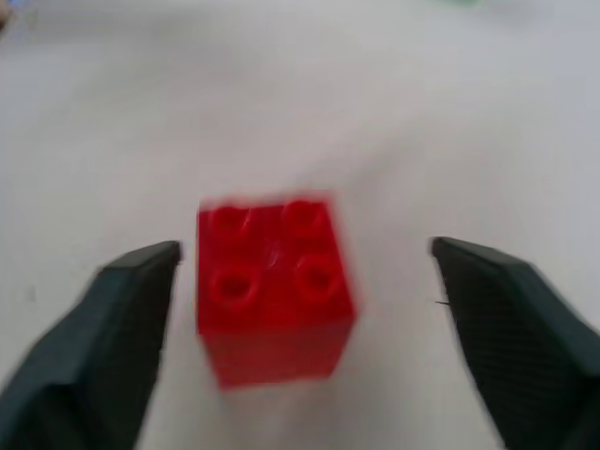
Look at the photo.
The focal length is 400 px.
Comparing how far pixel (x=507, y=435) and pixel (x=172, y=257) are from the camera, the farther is pixel (x=172, y=257).
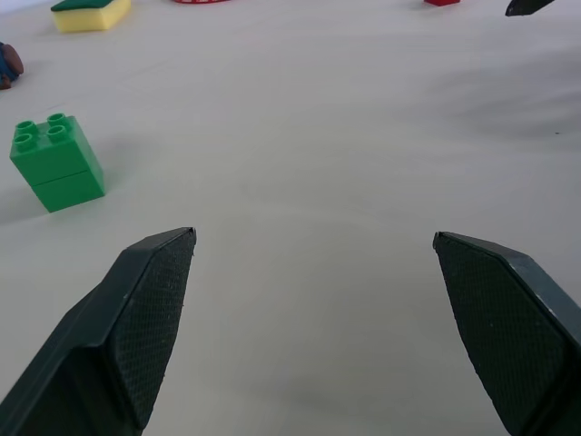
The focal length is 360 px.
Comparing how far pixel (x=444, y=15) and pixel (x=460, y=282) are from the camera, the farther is pixel (x=444, y=15).
